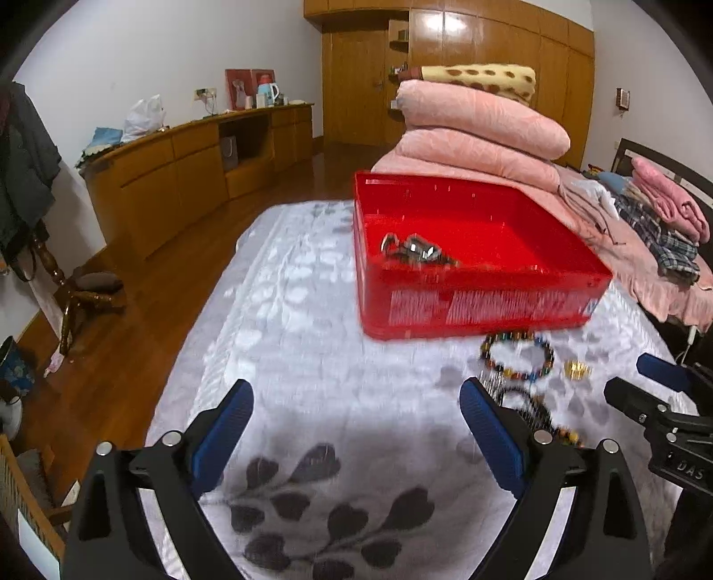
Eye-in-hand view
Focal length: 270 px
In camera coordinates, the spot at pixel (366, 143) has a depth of 337 centimetres.
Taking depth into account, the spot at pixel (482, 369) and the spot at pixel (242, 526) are 19 centimetres apart.
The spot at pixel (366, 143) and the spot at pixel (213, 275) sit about 320 centimetres from each other.
